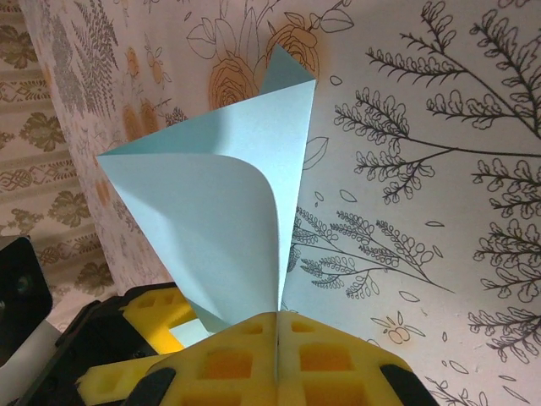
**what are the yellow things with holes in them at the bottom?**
they're the fingers of the gripper.

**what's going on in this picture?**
yellow gripper fingers are at a folded piece of light blue paper, with a floral-patterned fabric or covering behind it.

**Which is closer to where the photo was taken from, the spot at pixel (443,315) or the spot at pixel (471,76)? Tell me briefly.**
The closer one is the spot at pixel (471,76).

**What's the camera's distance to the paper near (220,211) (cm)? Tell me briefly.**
It's about 11.0 cm away.

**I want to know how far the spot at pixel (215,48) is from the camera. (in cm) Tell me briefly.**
Its depth is about 14.3 cm.

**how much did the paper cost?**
can't tell from the photo.

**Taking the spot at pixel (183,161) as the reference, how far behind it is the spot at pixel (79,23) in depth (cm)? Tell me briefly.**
It's 18.5 cm deeper.

